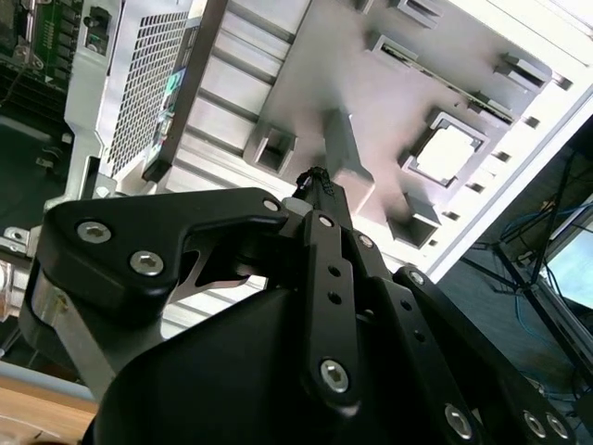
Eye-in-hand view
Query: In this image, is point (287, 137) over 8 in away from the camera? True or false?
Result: True
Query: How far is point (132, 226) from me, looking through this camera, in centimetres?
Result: Roughly 8.3 cm from the viewpoint.
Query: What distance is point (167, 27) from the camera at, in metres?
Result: That's 0.230 m.
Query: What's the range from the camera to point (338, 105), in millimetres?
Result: 343 mm, roughly.
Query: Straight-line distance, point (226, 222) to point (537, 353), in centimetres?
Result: Roughly 211.9 cm.
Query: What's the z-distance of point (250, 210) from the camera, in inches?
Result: It's about 4.3 in away.
